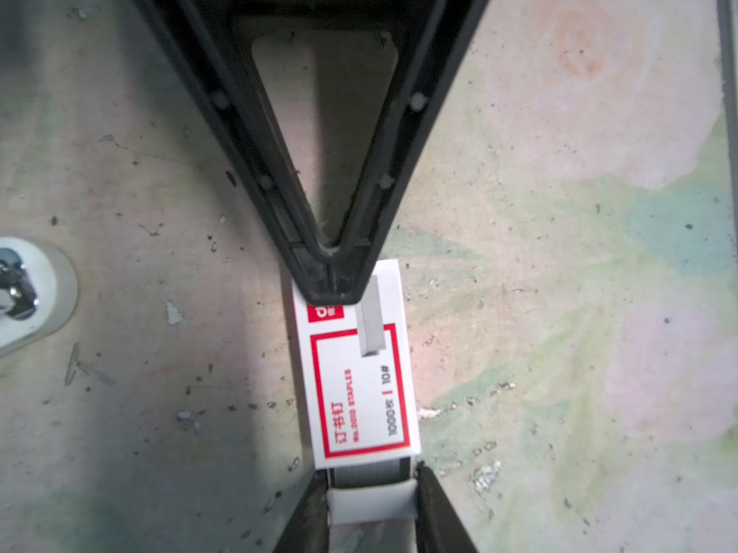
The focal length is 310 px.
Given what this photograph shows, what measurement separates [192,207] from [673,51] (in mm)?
163

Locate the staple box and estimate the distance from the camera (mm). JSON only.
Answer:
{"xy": [360, 383], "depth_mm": 88}

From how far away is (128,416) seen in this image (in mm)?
94

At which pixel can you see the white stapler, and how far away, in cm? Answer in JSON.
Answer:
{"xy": [49, 296], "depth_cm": 8.9}

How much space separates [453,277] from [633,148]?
0.235 ft

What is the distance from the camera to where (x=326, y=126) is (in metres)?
0.102

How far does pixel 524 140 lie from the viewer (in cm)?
10.4

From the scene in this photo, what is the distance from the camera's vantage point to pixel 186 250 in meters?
0.098

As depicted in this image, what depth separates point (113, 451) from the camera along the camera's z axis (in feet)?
0.305

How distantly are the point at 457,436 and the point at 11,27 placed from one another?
18.2 centimetres

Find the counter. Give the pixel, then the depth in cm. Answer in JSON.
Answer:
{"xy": [563, 240], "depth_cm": 10.2}

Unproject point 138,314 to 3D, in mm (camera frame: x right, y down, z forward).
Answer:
(-72, 11, 96)

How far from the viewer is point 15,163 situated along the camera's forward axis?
0.324 ft

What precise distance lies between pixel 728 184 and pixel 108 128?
200mm

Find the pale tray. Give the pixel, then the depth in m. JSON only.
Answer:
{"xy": [372, 501], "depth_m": 0.083}

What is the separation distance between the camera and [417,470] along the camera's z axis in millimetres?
86

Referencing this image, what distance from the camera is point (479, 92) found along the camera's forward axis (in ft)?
0.342

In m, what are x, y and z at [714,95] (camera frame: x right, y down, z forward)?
(0.114, -0.055, 0.107)
